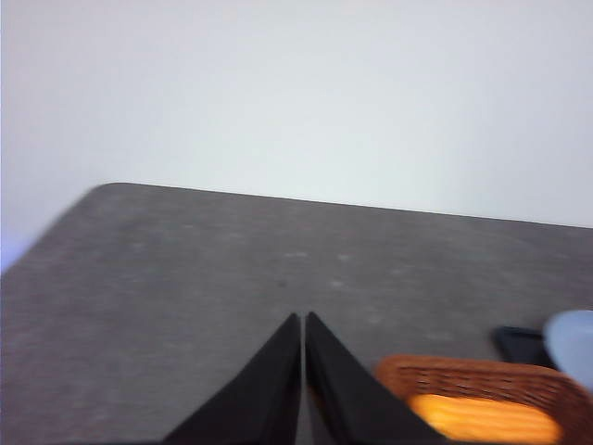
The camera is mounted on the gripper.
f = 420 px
Measure point 531,113 to point 426,403, straight line. Measure in centimeters. No need to be exact. 63
what depth is point 259,45 at
Measure in centimeters. No need to be exact. 70
Distance, point 259,45 to point 107,137? Measure in centimeters. No need to be exact. 32
What's the distance to point 426,403 from the camera position? Measure in centimeters. No need to be exact. 35
What's the camera's distance to point 145,178? Measure in centimeters. No need to be exact. 81
Need to know the nearer one: point 533,425 or point 53,90. point 533,425
